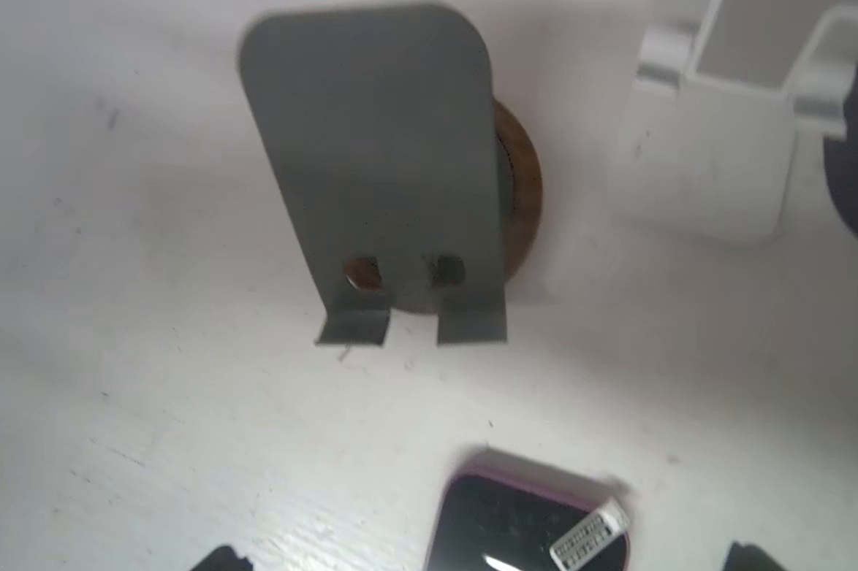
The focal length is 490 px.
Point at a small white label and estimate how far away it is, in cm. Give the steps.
Location: (600, 529)
Endpoints: (555, 564), (623, 510)
Apparent size = sqrt((623 - 555)**2 + (564 - 510)**2) = 87 px
True size ~ 3.1 cm
Distance from the camera = focal length * true size / apparent size = 490 * 3.1 / 87 = 17.5 cm
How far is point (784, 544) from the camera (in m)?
0.181
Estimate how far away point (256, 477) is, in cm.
20.8
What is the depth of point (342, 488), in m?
0.203
